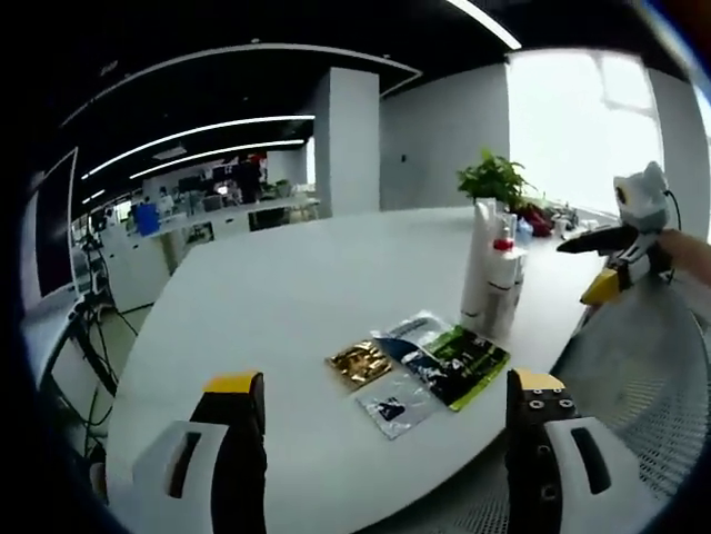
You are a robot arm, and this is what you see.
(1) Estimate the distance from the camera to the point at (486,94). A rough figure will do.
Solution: About 6 ft.
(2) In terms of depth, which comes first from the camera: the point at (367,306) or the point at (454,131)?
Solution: The point at (367,306).
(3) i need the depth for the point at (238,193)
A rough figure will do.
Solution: About 12 ft.
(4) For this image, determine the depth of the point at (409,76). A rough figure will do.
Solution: About 8 ft.
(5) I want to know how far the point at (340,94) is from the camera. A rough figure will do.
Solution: About 7 ft.
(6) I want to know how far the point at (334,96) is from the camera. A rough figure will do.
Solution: About 7 ft.
